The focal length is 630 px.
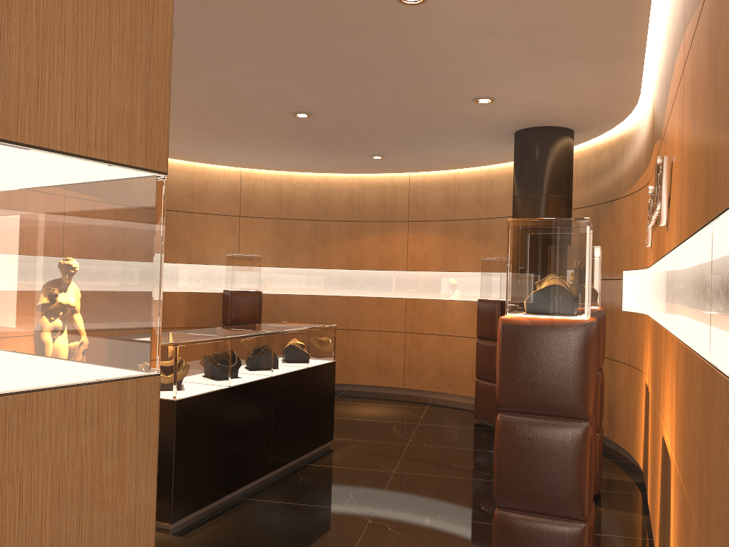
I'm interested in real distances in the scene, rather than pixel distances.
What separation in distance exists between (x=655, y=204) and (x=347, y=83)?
2.67 m

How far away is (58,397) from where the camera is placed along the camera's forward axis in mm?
1086

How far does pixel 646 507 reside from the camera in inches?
190

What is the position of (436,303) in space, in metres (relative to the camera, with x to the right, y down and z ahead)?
(1.05, 0.43, 9.21)

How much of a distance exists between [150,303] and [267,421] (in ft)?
13.5

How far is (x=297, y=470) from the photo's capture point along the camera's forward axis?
5506mm

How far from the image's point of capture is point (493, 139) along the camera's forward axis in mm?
7133

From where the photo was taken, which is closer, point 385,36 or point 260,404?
point 385,36

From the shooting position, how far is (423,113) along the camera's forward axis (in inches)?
241

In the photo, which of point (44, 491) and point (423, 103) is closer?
point (44, 491)

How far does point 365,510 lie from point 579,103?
3906 millimetres

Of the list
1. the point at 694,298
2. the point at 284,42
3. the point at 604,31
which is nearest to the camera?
the point at 694,298

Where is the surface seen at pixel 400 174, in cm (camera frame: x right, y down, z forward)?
(54, -150, 952)

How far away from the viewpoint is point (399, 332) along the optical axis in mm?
9466

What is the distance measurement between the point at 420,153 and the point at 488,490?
4.36 meters

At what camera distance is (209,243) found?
365 inches

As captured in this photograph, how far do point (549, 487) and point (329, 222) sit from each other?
23.0 ft

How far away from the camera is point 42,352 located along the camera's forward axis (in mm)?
1066

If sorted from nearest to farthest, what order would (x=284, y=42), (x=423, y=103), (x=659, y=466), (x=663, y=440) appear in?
1. (x=663, y=440)
2. (x=659, y=466)
3. (x=284, y=42)
4. (x=423, y=103)

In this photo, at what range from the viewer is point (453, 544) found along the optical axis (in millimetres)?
4023

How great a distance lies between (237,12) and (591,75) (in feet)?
8.98

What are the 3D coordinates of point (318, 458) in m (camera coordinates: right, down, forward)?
(-0.43, 1.73, 5.91)

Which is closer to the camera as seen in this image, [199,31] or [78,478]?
[78,478]
